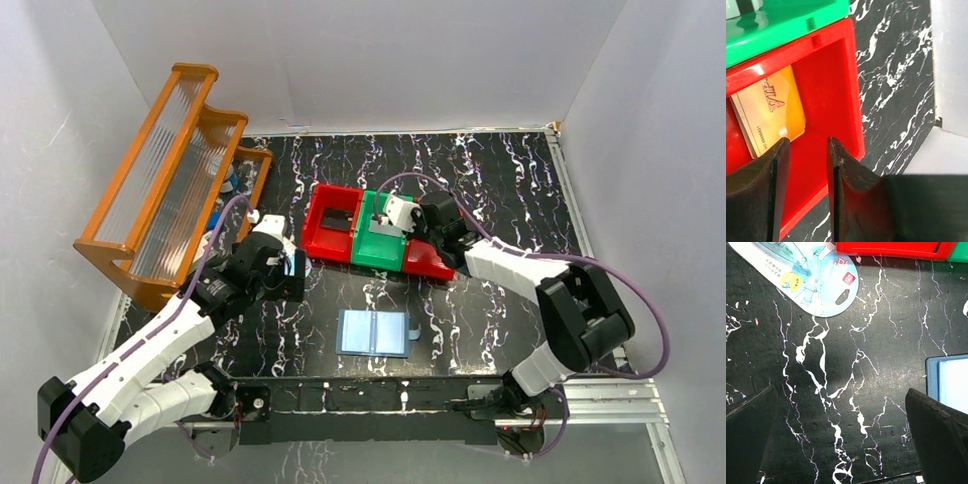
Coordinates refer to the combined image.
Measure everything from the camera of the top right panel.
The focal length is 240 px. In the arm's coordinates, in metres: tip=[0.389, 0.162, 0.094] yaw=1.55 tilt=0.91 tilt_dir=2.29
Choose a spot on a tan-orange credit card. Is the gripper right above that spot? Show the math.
Tan-orange credit card: pixel (770, 109)
Where the gripper would land: (753, 118)
Gap right in the picture ≈ 0.016 m
Gap up in the picture ≈ 0.004 m
Picture right, in the arm's axes = (cos(yaw), sin(yaw)) = (cos(1.55), sin(1.55)) = (0.021, 1.000)
Picture up, in the arm's axes = (-sin(yaw), cos(yaw)) = (-1.000, 0.021)
Move = gap right × picture right + gap up × picture up = 0.016 × (0.021, 1.000) + 0.004 × (-1.000, 0.021) = (-0.004, 0.016) m
Target = tip + move = (0.389, 0.162) + (-0.004, 0.016) = (0.385, 0.178) m
Distance to move = √((-0.004)² + 0.016²) = 0.016 m
Lined up (within 0.02 m)? 0.016 < 0.02, so yes
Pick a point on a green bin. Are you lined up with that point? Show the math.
Green bin: pixel (751, 30)
Where the gripper would land: (753, 118)
Gap right in the picture ≈ -0.029 m
Gap up in the picture ≈ 0.065 m
Picture right, in the arm's axes = (cos(yaw), sin(yaw)) = (cos(1.55), sin(1.55)) = (0.021, 1.000)
Picture up, in the arm's axes = (-sin(yaw), cos(yaw)) = (-1.000, 0.021)
Move = gap right × picture right + gap up × picture up = -0.029 × (0.021, 1.000) + 0.065 × (-1.000, 0.021) = (-0.066, -0.028) m
Target = tip + move = (0.389, 0.162) + (-0.066, -0.028) = (0.323, 0.134) m
Distance to move = √((-0.066)² + (-0.028)²) = 0.072 m
Lined up (within 0.02 m)? 0.072 ≥ 0.02, so no
